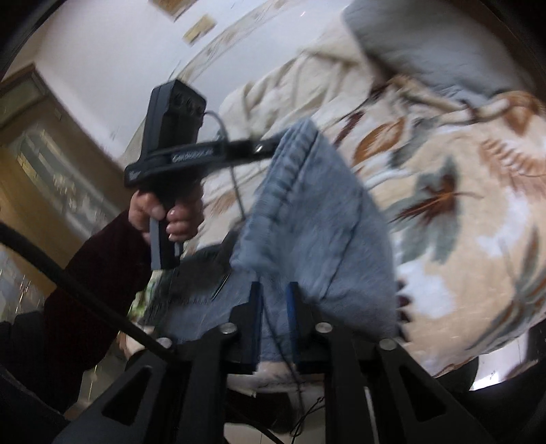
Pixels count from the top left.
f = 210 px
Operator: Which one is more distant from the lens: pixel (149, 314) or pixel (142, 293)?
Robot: Pixel (142, 293).
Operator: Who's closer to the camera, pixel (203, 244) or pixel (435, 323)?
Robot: Pixel (435, 323).
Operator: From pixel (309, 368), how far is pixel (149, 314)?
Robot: 42.2 cm.
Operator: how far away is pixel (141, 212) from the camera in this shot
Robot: 20.5 cm.
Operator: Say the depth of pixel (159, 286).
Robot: 38.3 cm.
